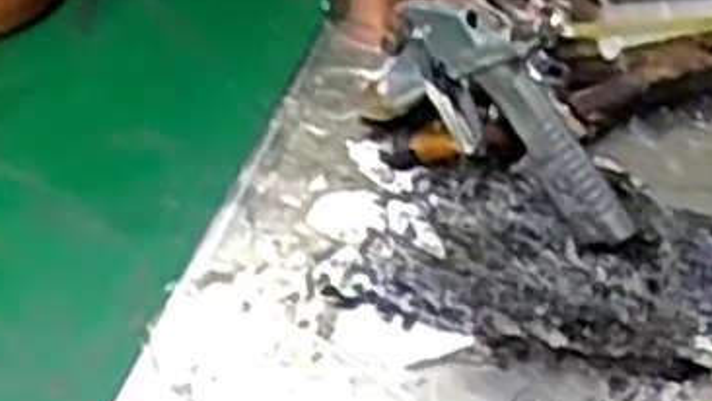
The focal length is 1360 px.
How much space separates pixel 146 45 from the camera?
74.8 cm

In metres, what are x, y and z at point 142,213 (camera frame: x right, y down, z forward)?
(-0.096, 0.006, 0.622)

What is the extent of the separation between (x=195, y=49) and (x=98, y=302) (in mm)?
211

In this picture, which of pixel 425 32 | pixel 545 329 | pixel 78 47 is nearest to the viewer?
pixel 545 329

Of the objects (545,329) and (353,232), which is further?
(353,232)

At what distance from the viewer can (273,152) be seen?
621 mm

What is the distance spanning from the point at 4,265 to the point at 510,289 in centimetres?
23.5

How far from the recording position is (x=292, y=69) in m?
0.67

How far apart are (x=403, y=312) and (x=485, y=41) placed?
10.9cm

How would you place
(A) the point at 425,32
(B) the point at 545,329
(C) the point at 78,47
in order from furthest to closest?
(C) the point at 78,47 → (A) the point at 425,32 → (B) the point at 545,329

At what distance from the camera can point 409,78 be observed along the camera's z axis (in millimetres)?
563

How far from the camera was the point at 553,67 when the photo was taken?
607mm

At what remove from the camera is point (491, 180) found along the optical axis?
571 mm

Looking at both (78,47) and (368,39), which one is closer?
(368,39)

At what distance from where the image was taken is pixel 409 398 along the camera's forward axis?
49.3 centimetres

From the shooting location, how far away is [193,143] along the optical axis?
2.157 ft

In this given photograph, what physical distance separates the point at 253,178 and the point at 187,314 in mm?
87

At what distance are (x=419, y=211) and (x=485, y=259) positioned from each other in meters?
0.04

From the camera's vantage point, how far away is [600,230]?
20.69 inches

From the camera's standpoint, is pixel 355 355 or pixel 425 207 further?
pixel 425 207

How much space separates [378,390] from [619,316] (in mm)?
93

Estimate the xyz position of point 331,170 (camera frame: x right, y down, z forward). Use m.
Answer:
(-0.011, -0.013, 0.601)

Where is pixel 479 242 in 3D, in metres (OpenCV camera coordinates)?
(0.050, 0.017, 0.550)
